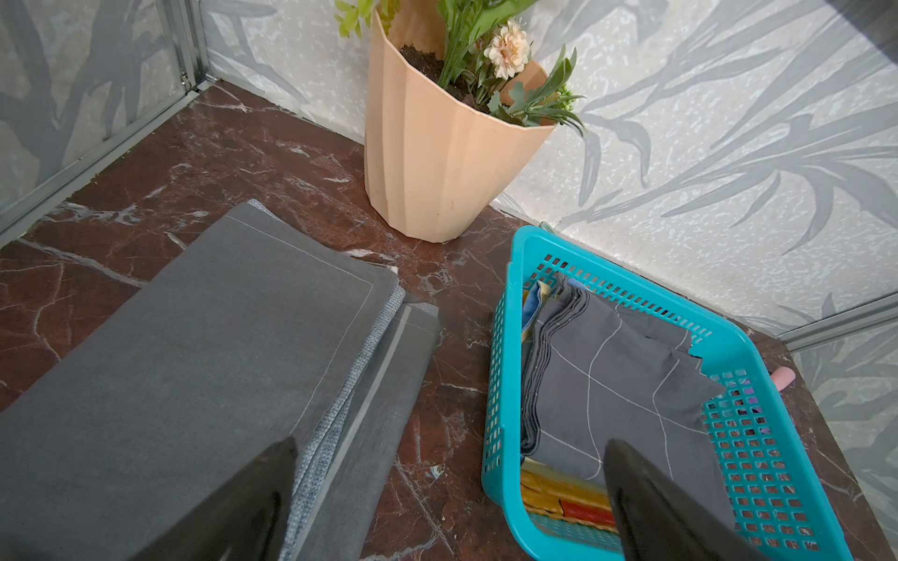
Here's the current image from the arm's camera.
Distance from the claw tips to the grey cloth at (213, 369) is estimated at 23.1 cm.
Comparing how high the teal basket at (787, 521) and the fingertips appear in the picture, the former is lower.
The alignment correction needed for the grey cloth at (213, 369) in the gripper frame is 17.9 cm left and 7.9 cm down.
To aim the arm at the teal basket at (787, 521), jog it 33.8 cm right and 25.4 cm down.
